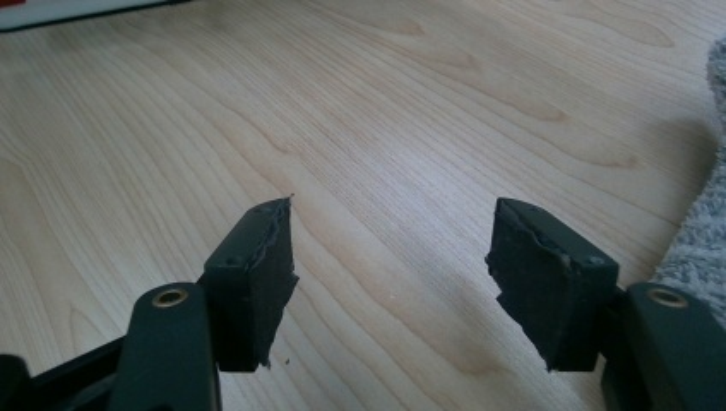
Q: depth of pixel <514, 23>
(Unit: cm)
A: 18.3
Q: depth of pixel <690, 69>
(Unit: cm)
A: 15.6
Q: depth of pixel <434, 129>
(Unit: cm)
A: 17.2
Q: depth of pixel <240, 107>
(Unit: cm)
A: 20.1
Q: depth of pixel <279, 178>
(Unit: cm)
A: 18.0
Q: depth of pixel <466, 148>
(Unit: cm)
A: 16.5
